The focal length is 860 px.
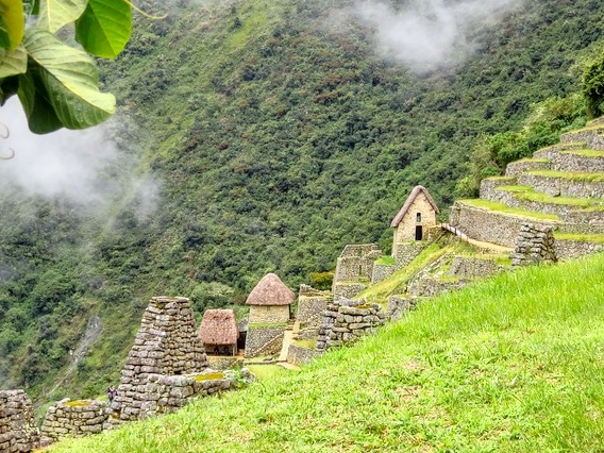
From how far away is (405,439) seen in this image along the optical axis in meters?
4.39

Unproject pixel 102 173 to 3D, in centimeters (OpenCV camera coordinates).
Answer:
(-1553, -410, 6786)

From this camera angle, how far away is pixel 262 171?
211 ft

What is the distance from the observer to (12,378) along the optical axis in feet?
150

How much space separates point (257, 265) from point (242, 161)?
1524cm

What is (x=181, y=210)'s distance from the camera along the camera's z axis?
6069 centimetres

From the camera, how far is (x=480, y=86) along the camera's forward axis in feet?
215

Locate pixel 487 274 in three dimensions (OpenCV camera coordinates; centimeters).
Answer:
(508, 132, 2350)

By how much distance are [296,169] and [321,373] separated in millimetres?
57328

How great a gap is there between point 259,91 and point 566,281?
222ft

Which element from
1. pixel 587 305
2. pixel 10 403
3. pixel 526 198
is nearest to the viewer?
pixel 587 305

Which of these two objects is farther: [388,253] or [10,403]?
[388,253]

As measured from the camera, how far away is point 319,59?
78175 mm

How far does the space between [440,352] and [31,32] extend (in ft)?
16.4

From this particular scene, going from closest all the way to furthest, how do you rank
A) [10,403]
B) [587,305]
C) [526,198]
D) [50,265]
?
1. [587,305]
2. [10,403]
3. [526,198]
4. [50,265]

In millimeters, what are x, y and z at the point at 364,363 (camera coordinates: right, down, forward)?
(442, 970, 6105)

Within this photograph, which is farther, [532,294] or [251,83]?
[251,83]

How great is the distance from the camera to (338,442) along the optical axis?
4464 mm

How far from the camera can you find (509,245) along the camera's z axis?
1037 inches

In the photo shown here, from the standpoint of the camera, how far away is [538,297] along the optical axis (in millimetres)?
7501

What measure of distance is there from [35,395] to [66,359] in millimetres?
3553

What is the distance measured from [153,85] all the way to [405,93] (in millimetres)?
23365
